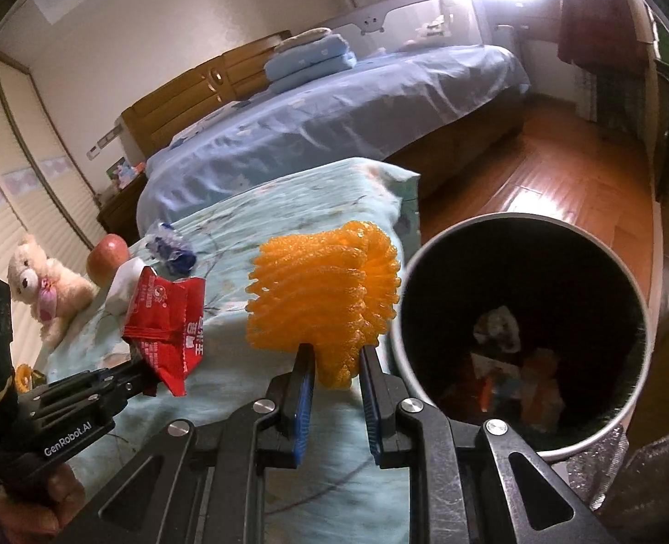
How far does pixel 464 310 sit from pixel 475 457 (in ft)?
0.689

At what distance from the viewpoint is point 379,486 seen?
0.102 meters

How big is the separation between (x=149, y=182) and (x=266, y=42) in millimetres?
2361

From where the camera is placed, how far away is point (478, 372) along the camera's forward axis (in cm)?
24.0

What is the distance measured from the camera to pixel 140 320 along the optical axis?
0.463ft

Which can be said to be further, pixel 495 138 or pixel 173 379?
pixel 495 138

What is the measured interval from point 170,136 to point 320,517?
2541 millimetres

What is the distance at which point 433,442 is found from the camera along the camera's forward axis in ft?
0.194

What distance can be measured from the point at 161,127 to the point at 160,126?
0.62 inches

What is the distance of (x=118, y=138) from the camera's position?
1.643 m

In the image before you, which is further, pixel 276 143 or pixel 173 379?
pixel 276 143

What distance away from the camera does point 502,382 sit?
219 millimetres

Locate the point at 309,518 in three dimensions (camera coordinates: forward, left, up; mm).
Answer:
(93, 12, -113)

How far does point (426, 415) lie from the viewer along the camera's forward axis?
0.071 meters

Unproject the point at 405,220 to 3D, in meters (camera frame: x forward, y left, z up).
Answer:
(0.445, -0.115, 0.084)

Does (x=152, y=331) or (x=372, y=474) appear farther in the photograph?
(x=152, y=331)

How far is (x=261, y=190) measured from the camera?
36.8cm
